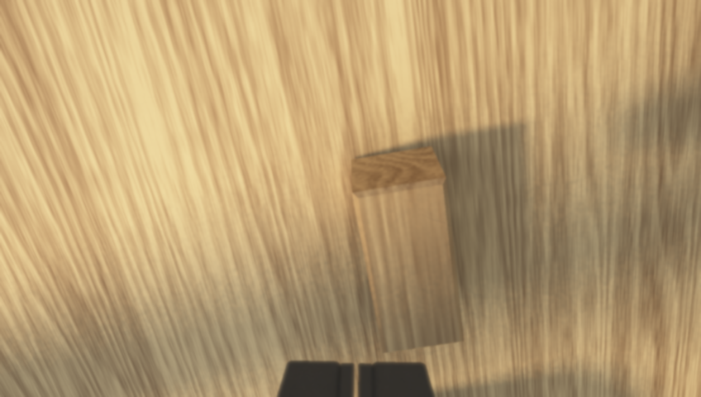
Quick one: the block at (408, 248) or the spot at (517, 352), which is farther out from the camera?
The spot at (517, 352)

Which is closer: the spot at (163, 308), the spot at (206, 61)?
The spot at (206, 61)

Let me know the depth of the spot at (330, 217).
0.180 m

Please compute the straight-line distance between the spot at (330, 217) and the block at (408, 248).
0.037 m

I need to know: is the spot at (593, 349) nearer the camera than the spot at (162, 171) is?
No

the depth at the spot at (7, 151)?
0.169 m

